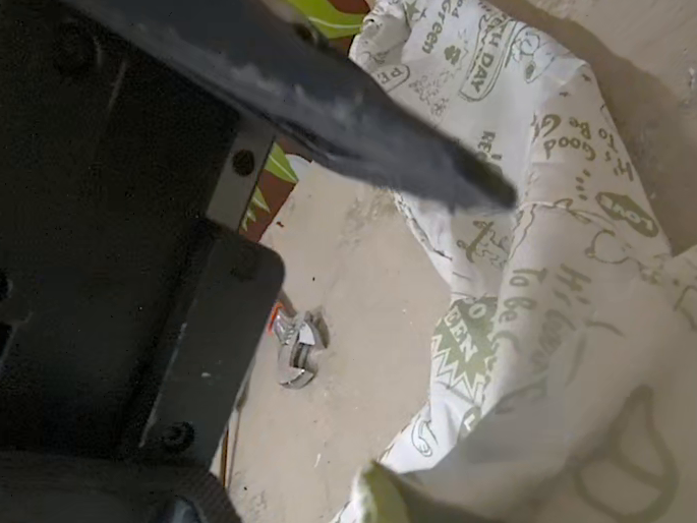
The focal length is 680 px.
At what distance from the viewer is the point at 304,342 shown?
0.53m

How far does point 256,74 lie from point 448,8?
450 mm

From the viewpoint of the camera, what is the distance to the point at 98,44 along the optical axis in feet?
0.44

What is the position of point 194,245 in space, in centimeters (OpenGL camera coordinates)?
(-3.1, 0.2, -15.7)

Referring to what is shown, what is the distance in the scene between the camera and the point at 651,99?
361mm

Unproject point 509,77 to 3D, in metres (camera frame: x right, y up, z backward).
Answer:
(0.100, 0.101, -0.426)

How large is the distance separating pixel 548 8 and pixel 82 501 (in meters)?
0.44

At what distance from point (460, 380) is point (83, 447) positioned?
22.6cm

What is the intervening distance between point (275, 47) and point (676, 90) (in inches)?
12.15

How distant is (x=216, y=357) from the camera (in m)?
0.16

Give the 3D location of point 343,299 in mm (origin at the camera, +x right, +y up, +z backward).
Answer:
(0, -29, -529)

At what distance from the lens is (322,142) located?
0.12 meters

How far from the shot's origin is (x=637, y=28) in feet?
1.29

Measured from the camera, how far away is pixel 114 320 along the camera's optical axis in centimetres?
15.0

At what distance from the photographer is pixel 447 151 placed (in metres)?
0.10

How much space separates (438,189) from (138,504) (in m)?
0.09

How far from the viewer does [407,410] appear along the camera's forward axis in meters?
0.41
